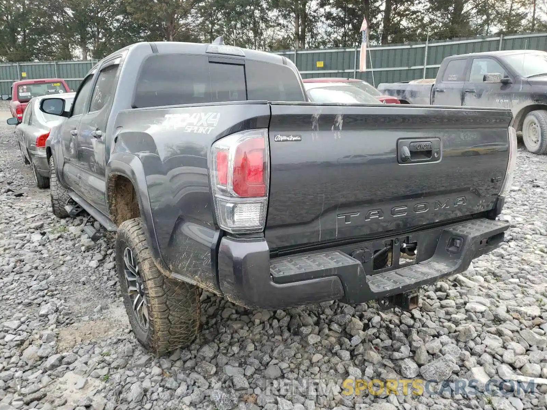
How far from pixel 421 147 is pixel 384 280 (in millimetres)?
732

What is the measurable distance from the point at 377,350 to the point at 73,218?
426 centimetres

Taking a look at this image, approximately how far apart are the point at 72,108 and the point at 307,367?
145 inches

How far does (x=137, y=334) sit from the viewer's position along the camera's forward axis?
9.07 feet

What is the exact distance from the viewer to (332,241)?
7.20 ft

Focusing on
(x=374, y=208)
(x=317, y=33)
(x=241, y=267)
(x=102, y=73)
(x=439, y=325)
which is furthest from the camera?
(x=317, y=33)

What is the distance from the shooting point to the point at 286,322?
2.99 metres

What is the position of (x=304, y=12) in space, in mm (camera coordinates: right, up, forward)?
(1936, 11933, 26907)

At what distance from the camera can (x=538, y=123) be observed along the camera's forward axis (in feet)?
25.0

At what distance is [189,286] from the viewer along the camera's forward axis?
101 inches

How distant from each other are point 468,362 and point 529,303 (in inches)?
39.5

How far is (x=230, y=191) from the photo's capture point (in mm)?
1881

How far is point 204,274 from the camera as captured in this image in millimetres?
2067

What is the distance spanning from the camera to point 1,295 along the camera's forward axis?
3531mm

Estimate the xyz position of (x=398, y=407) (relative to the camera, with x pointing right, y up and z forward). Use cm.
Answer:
(65, -104, 225)

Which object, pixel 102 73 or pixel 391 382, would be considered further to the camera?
pixel 102 73

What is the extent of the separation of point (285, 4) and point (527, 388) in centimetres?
2732

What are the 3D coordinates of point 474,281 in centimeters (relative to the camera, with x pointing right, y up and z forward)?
(165, -63, 358)

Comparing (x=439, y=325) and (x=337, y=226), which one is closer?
(x=337, y=226)

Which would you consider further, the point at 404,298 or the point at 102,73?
the point at 102,73

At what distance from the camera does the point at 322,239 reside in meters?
2.13

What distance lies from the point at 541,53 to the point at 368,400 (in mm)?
8705

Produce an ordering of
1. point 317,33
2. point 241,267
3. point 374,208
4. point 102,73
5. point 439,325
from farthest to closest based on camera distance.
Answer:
point 317,33
point 102,73
point 439,325
point 374,208
point 241,267
